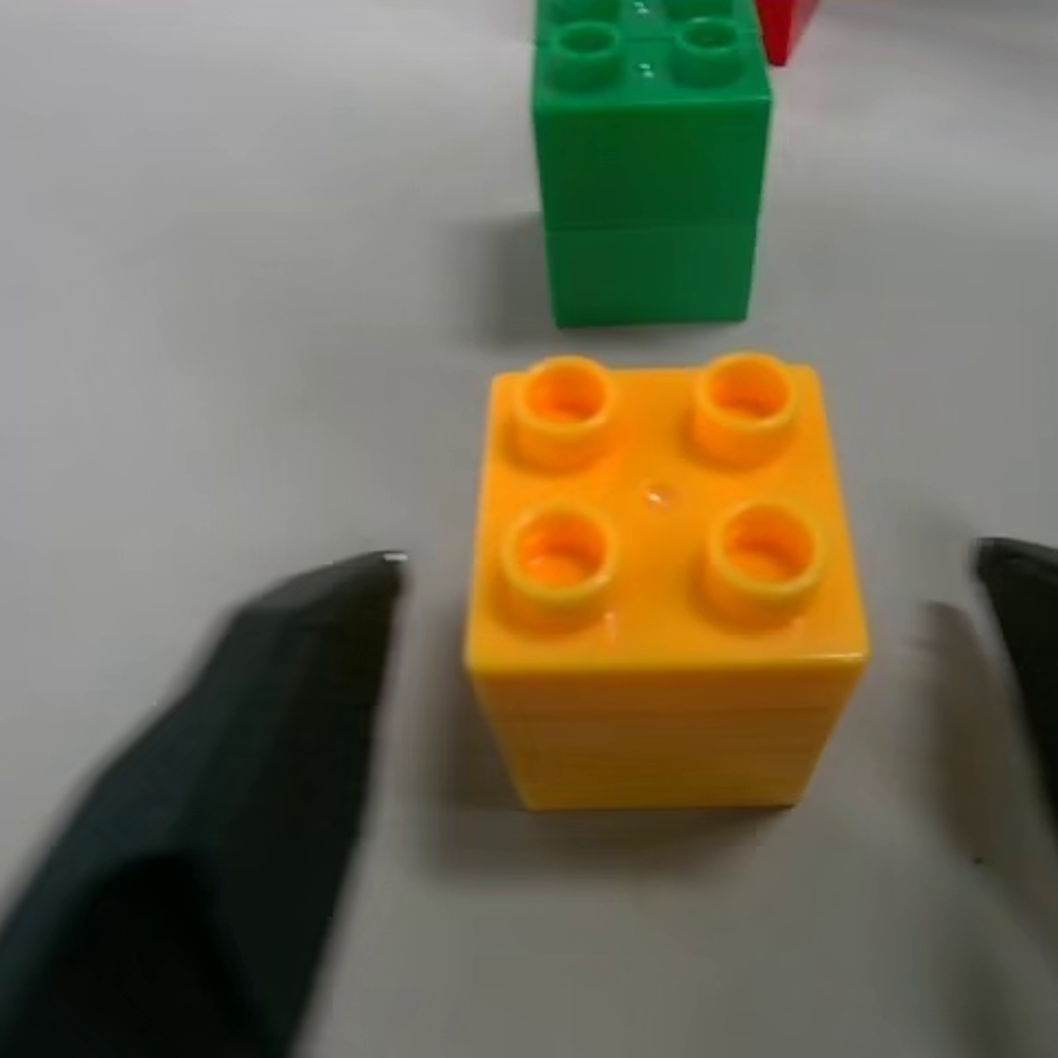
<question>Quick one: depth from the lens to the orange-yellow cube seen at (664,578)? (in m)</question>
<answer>0.078 m, roughly.</answer>
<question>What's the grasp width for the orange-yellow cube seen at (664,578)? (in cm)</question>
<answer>Around 3.4 cm, I'd say.</answer>
